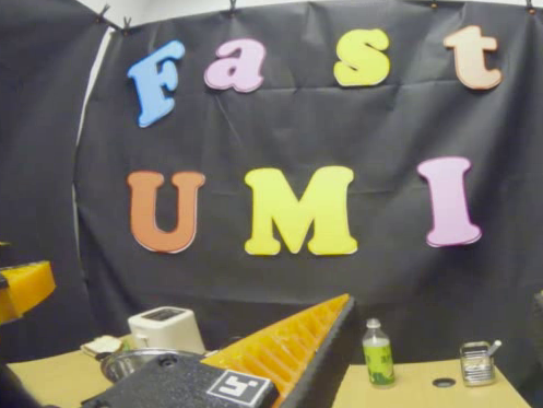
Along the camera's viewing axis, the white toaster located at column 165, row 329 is 852 mm out.
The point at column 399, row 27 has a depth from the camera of 1123 mm.
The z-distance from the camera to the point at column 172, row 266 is 1188 mm.
